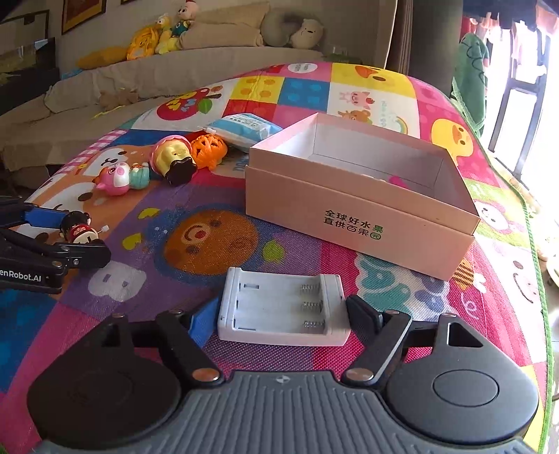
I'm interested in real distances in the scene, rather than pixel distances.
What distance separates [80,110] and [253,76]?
60.00 inches

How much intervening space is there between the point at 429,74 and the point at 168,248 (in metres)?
1.129

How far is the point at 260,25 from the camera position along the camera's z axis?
100.1 cm

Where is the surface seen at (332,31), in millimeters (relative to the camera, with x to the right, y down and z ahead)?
(258, -1070, 1031)

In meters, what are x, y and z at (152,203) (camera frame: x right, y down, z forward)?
(-0.141, -0.035, 0.254)

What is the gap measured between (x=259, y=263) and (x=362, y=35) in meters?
1.398

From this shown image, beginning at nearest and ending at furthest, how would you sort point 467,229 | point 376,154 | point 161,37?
point 467,229, point 376,154, point 161,37

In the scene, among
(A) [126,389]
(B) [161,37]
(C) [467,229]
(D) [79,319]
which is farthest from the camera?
(B) [161,37]

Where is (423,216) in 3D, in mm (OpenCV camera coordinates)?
(105, -15, 176)

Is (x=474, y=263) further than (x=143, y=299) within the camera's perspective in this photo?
Yes

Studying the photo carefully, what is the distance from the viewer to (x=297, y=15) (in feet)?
3.172

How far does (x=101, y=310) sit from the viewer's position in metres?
0.148

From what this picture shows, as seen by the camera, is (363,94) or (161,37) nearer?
(363,94)

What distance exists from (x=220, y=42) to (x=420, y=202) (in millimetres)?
1347

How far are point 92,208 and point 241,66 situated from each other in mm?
1135

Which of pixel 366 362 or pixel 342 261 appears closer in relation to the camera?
pixel 366 362

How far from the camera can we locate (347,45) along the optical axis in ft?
3.485

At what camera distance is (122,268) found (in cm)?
18.2

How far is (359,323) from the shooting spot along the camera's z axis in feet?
0.362

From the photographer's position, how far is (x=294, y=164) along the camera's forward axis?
198 millimetres

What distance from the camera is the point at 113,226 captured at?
0.221m

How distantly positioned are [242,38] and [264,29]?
4.71 inches

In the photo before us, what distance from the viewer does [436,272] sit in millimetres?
195
